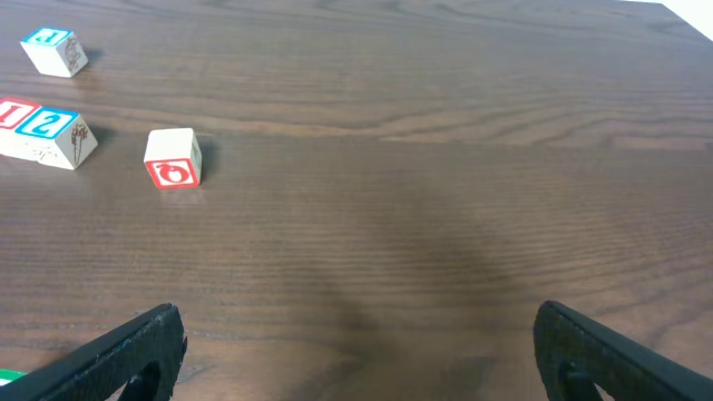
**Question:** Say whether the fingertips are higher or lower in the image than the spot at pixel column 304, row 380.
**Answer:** higher

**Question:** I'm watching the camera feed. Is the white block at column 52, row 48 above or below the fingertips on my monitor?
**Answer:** above

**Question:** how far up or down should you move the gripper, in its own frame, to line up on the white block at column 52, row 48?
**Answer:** up by 6.1 cm

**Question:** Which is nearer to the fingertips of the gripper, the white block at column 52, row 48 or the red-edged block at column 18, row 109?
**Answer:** red-edged block

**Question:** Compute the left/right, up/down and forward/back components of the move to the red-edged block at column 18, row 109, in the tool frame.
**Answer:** left by 24.1 cm; up by 2.3 cm; forward by 18.7 cm

